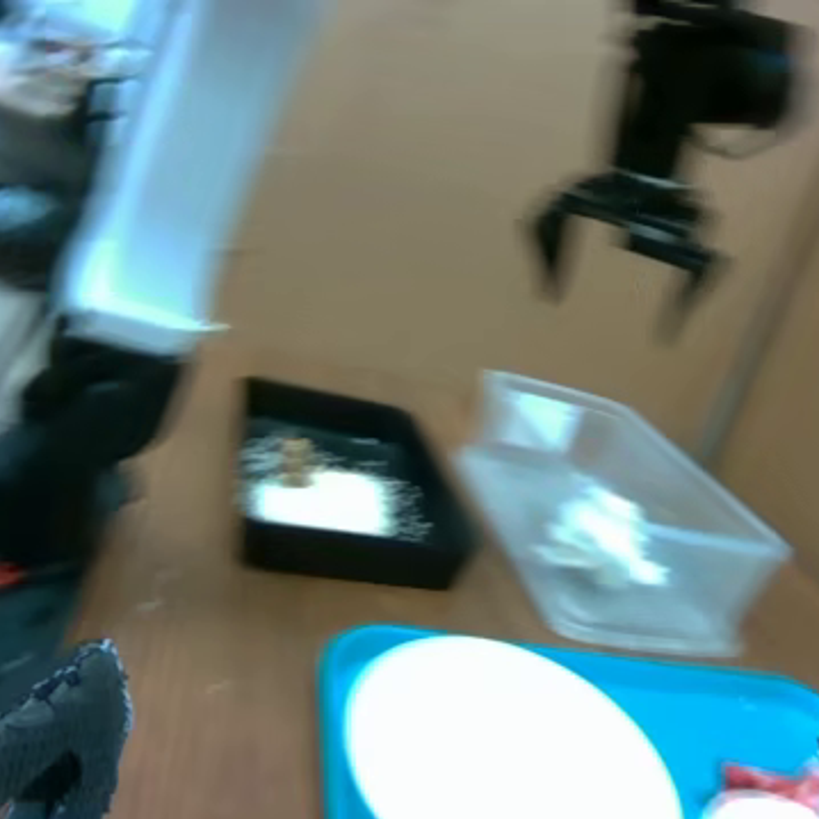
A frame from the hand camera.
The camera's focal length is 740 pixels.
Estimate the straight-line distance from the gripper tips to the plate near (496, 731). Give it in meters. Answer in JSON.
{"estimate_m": 0.382}
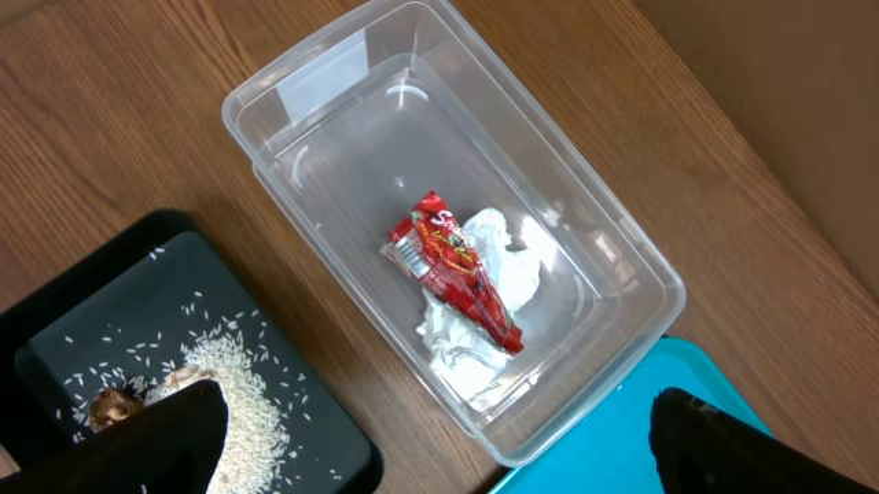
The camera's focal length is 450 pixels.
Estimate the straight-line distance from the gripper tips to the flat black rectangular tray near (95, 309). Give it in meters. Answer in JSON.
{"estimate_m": 0.379}
